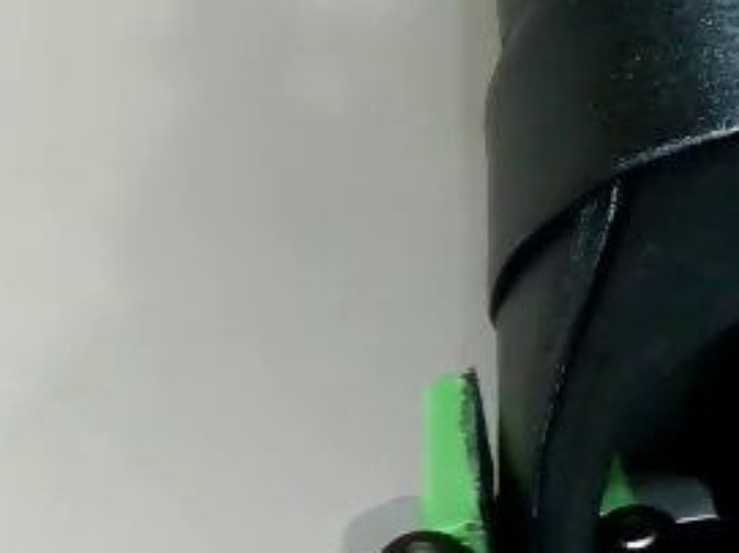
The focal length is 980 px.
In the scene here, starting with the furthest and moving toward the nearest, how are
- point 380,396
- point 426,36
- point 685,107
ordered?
point 380,396
point 426,36
point 685,107

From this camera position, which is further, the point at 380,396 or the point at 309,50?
the point at 380,396

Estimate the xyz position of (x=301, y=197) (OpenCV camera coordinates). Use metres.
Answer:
(-0.012, -0.014, 0.177)

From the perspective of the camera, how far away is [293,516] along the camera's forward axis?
207mm

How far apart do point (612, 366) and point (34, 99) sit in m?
0.117

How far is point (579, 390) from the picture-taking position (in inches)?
4.03

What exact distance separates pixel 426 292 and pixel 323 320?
0.020 metres

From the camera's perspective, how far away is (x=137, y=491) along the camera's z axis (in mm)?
204

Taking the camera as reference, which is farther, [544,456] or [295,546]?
[295,546]

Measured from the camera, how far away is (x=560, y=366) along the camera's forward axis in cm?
10.2

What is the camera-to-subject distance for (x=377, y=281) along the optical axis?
184mm

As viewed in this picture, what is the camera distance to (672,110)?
0.305 ft

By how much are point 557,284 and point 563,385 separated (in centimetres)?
1.1

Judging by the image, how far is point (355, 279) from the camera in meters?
0.184

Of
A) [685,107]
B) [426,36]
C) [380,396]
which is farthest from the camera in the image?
[380,396]

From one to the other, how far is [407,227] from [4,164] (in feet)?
0.249

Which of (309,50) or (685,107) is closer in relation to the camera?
(685,107)

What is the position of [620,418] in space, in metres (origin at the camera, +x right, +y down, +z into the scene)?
(0.027, 0.015, 0.103)

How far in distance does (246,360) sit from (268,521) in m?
0.040

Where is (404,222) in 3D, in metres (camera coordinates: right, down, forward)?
(0.006, -0.010, 0.179)

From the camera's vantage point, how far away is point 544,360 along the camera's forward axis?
10.5 centimetres

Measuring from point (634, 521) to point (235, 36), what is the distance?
0.104 metres

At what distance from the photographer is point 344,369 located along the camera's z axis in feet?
0.630
